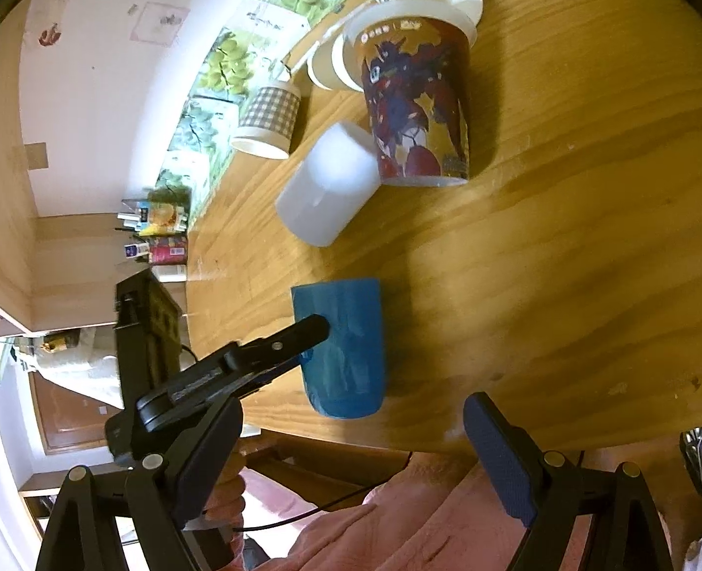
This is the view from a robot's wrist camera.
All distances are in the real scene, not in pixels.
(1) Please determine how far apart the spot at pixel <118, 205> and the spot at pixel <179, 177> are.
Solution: 202 mm
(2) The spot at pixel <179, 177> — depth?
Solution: 608 mm
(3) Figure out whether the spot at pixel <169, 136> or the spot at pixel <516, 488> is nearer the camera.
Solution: The spot at pixel <516, 488>
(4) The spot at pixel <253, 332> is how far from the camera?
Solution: 414 mm
